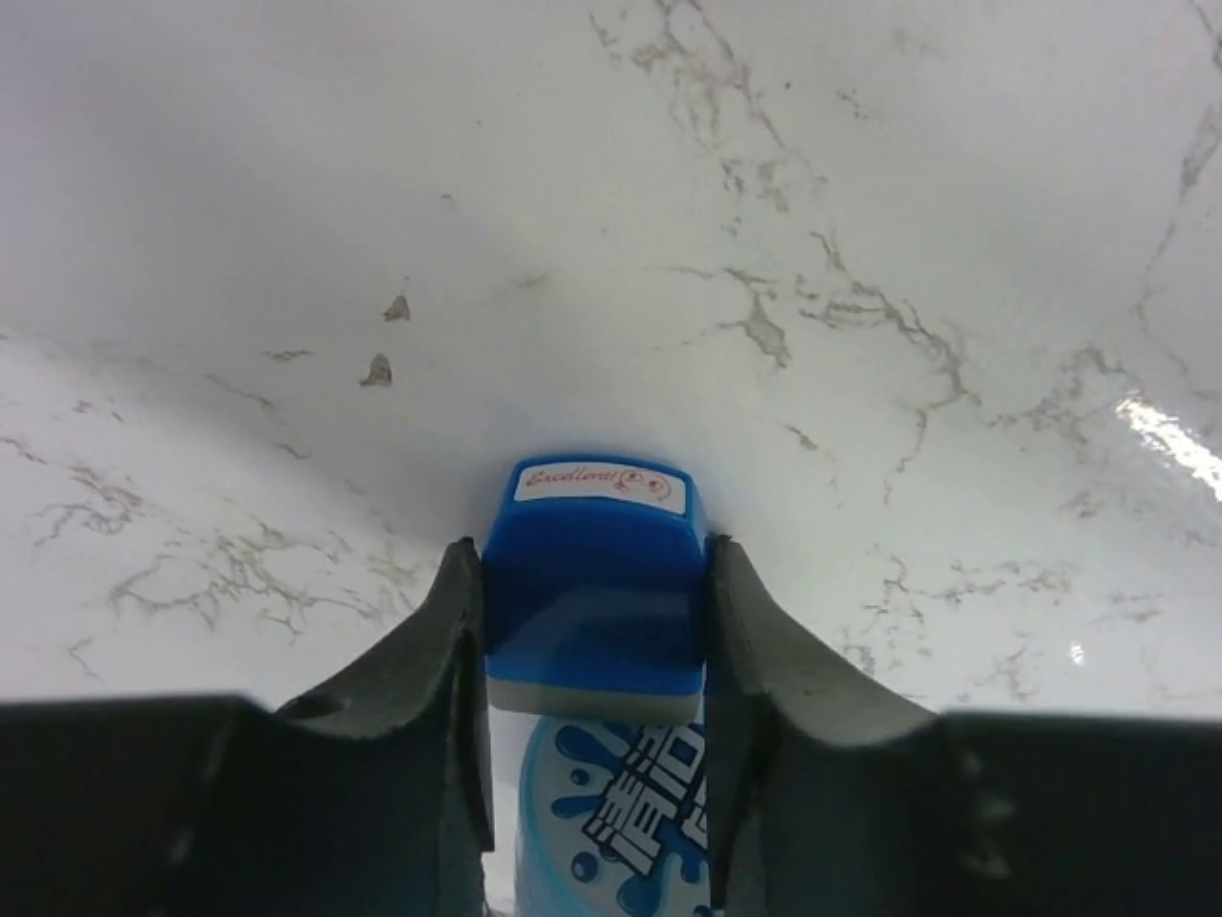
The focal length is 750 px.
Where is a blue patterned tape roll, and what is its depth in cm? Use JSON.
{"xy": [596, 612], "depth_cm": 13.2}
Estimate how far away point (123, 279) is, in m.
0.126
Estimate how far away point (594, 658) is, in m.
0.137
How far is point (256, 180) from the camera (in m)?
0.114
